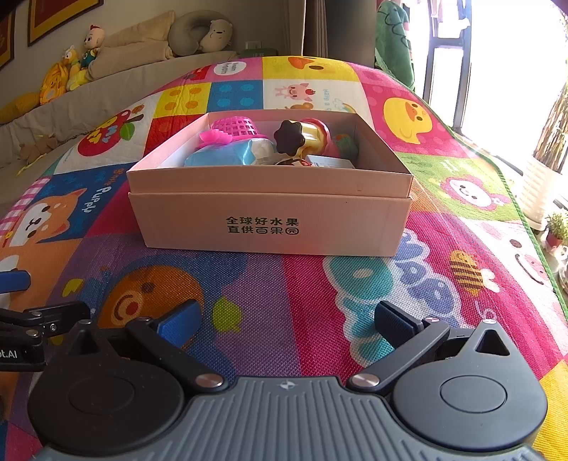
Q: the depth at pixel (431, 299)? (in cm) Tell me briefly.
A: Around 15.8 cm.
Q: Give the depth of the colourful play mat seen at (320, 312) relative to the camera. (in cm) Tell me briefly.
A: About 15.5 cm.
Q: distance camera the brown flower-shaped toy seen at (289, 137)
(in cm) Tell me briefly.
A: Close to 25.8 cm.
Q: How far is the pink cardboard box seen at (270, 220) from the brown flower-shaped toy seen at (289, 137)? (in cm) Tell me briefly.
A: ~12.5 cm
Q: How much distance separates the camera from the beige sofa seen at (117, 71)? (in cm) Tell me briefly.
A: The beige sofa seen at (117, 71) sits about 87.8 cm away.
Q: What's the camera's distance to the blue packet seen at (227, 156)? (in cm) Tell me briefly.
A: Its depth is about 22.7 cm.
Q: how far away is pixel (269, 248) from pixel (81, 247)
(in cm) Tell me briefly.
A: Roughly 18.7 cm in a straight line.
